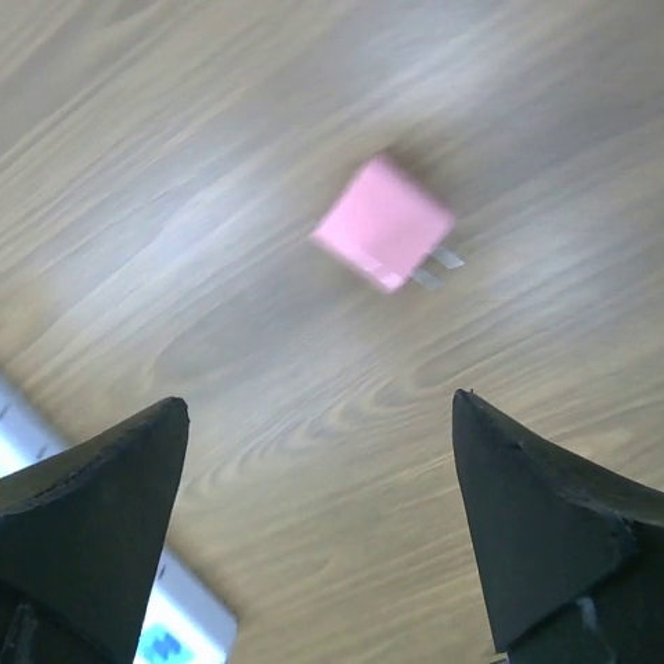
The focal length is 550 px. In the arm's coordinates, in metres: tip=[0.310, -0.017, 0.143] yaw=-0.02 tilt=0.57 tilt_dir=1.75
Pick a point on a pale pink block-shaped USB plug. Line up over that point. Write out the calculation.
Pale pink block-shaped USB plug: pixel (385, 224)
Spot straight below the gripper: (359, 298)
Offset right in the image ≈ 0.013 m
Offset up in the image ≈ 0.038 m
Image right, in the arm's axes = (cos(yaw), sin(yaw)) = (cos(-0.02), sin(-0.02)) = (1.000, -0.020)
Image up, in the arm's axes = (-sin(yaw), cos(yaw)) = (0.020, 1.000)
Move = offset right × image right + offset up × image up = 0.013 × (1.000, -0.020) + 0.038 × (0.020, 1.000) = (0.014, 0.038) m
New position = tip + move = (0.310, -0.017) + (0.014, 0.038) = (0.324, 0.021) m
Length of the move = √(0.014² + 0.038²) = 0.040 m
Lined up before the move (within 0.02 m)? 0.040 ≥ 0.02, so no
